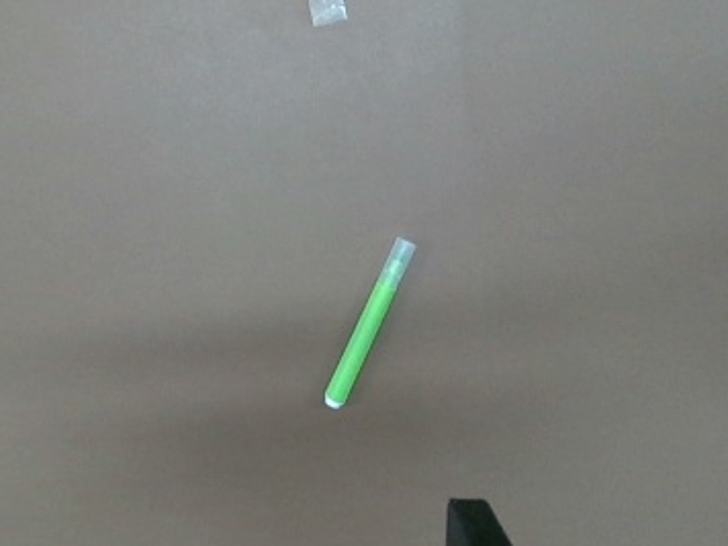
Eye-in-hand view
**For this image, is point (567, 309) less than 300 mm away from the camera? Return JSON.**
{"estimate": false}

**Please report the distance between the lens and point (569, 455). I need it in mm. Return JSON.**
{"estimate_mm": 611}

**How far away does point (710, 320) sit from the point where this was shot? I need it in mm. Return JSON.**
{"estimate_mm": 602}

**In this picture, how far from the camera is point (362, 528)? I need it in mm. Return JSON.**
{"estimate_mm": 611}

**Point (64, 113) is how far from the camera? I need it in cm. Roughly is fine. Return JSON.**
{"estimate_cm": 54}

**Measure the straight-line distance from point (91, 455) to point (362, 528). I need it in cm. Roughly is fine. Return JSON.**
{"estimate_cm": 21}

